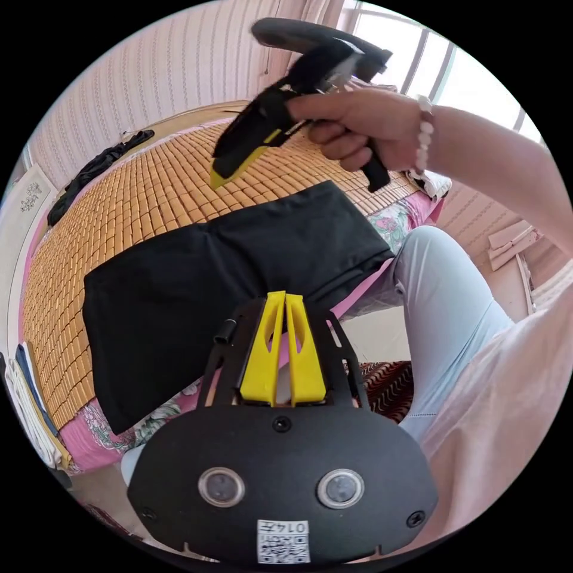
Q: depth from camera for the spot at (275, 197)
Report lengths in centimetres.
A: 36.7 centimetres
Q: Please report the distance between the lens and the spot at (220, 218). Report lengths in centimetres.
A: 30.4 centimetres
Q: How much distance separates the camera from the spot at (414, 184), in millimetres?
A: 536 millimetres
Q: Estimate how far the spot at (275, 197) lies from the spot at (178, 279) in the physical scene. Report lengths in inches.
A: 11.1 inches
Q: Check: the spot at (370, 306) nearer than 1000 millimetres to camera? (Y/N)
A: Y
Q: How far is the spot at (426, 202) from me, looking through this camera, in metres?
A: 0.522 metres
